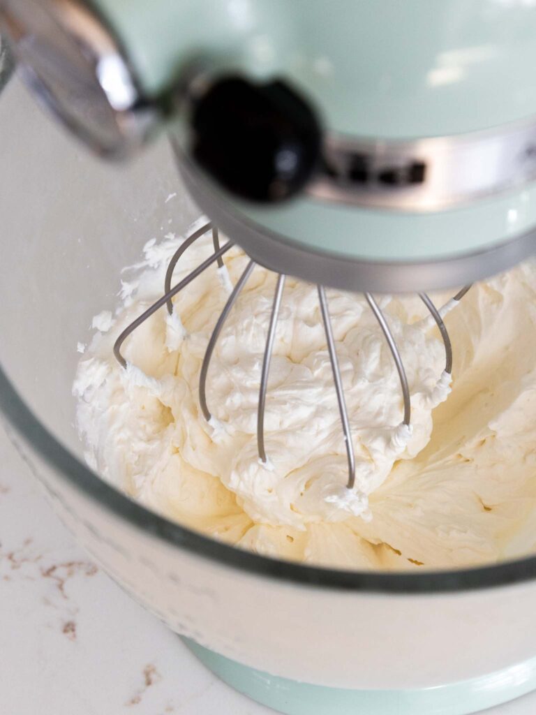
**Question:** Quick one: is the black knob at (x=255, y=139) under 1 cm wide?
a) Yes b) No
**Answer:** b) No

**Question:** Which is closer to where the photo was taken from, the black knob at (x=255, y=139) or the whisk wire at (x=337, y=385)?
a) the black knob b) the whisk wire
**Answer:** a) the black knob

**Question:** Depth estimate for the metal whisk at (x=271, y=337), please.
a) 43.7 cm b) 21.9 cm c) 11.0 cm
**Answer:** a) 43.7 cm

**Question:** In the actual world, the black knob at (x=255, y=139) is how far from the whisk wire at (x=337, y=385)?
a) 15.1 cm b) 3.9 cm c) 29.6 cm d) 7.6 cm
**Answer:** a) 15.1 cm

